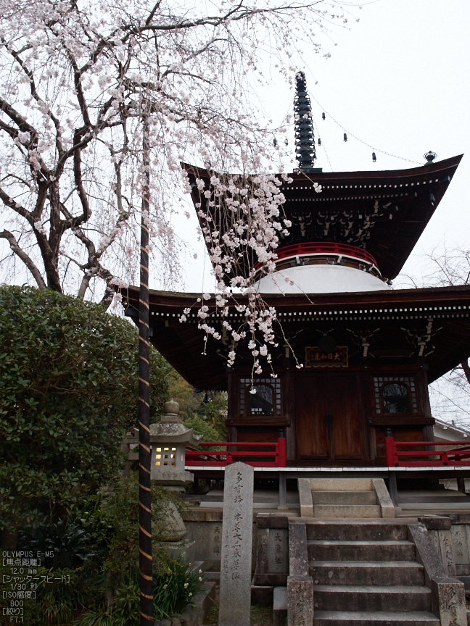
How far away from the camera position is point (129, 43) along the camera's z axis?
4.89 meters

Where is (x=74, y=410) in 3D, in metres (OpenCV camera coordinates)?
(-1.84, 1.12, 5.44)

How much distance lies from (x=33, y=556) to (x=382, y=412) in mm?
7132

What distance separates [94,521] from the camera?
689cm

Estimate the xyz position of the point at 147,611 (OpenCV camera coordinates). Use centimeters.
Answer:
(-71, 242, 384)

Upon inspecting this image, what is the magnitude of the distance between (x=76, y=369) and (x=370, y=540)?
4.66 meters

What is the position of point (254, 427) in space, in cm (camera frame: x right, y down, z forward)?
(41, 244, 1012)

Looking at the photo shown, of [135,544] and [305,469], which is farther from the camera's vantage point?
[305,469]

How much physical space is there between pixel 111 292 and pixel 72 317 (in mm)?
2390

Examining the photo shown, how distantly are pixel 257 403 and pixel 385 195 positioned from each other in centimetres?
585

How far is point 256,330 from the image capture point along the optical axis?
9977mm

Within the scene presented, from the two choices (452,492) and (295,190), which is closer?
(452,492)

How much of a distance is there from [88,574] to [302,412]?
18.3 feet

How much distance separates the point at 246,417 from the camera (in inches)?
397

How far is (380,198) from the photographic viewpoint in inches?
455

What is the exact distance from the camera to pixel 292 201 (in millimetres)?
11602

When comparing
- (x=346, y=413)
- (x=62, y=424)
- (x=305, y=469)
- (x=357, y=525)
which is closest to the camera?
(x=62, y=424)

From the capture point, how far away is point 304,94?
17203 millimetres

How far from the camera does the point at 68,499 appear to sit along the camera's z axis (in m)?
5.16

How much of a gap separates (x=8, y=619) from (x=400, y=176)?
10.8 meters

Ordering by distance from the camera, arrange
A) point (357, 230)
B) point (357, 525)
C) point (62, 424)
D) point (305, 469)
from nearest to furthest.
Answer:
point (62, 424) → point (357, 525) → point (305, 469) → point (357, 230)

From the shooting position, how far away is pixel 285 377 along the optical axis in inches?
407
